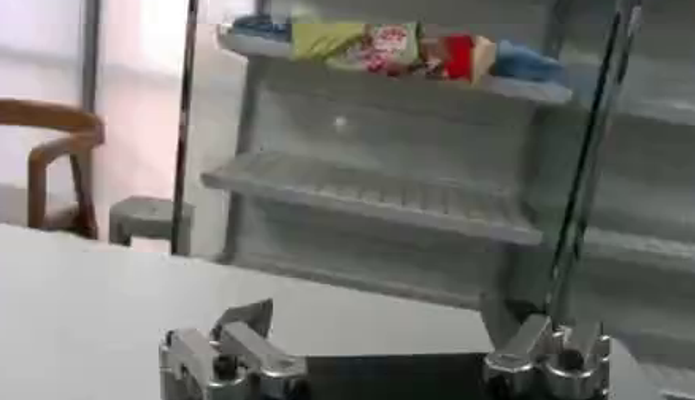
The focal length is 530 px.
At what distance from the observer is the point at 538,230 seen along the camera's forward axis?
52.71 inches

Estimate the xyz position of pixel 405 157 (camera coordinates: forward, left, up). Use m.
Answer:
(1.679, -0.186, 0.134)

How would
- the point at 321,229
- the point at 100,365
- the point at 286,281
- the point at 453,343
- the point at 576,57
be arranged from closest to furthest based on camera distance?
the point at 100,365 → the point at 453,343 → the point at 286,281 → the point at 576,57 → the point at 321,229

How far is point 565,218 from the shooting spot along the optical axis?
1214mm

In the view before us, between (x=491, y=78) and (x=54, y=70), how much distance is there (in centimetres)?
168.0

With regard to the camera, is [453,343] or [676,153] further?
[676,153]

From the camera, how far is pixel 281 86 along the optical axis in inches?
66.44

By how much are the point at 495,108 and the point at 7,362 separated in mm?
1440

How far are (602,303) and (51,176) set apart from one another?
76.84 inches

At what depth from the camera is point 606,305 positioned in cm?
138.0

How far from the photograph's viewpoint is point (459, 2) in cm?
157.0

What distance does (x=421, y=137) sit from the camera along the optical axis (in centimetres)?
165.8

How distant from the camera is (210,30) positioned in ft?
4.311

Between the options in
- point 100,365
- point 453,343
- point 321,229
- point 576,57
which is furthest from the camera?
point 321,229

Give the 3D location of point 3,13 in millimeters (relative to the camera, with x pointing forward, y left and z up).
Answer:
(2025, 1303, 707)

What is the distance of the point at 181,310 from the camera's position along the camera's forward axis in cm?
56.8

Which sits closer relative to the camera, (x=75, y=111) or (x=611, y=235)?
(x=611, y=235)

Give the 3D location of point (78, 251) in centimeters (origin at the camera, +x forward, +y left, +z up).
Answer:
(67.5, 34.0, -6.5)

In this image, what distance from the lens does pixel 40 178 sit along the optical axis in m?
1.485

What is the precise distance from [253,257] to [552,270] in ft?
3.249

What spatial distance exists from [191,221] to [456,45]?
819 mm

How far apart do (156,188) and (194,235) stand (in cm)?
70.7

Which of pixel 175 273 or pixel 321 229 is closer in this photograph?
pixel 175 273
